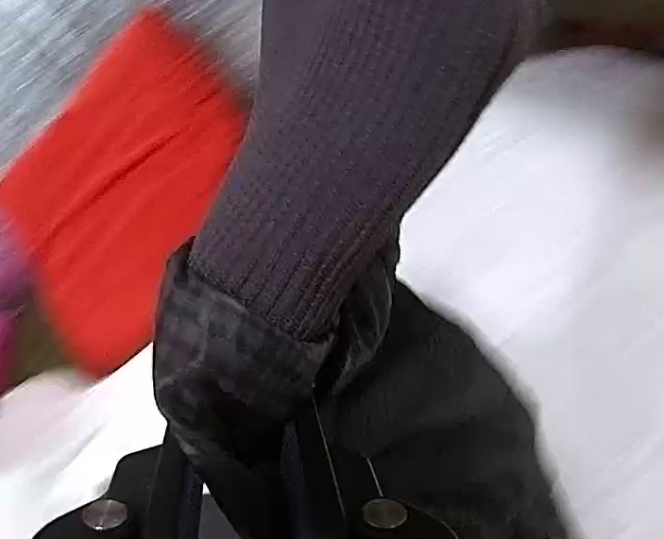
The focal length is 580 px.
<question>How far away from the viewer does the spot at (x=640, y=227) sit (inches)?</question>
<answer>11.7</answer>
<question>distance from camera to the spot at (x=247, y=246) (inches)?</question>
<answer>3.4</answer>
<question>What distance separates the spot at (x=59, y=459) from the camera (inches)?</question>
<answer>21.5</answer>
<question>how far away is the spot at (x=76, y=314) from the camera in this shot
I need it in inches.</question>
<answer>27.8</answer>
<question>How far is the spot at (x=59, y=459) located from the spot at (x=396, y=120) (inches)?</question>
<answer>23.5</answer>
